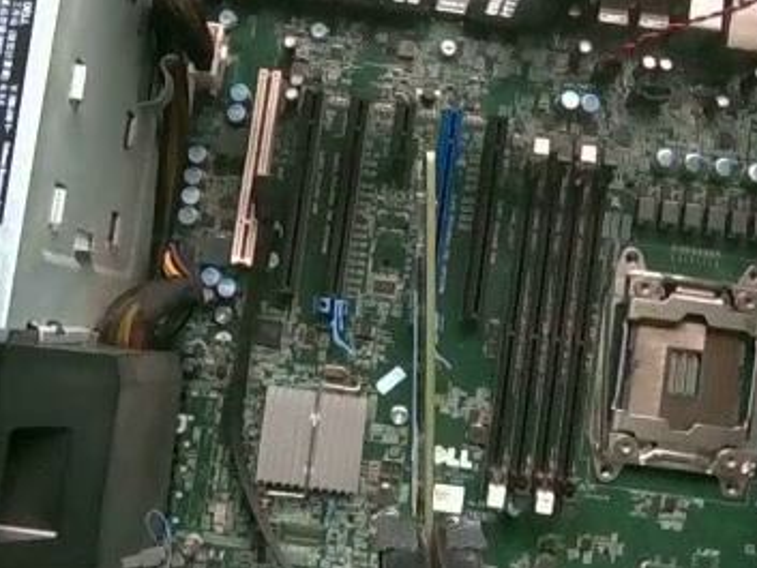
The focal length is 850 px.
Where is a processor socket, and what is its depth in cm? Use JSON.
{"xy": [691, 337], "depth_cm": 36.8}
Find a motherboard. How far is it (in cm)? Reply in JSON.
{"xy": [539, 320], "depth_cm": 37.0}
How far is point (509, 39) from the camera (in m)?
0.380
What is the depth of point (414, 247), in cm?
37.4
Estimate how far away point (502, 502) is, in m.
0.353
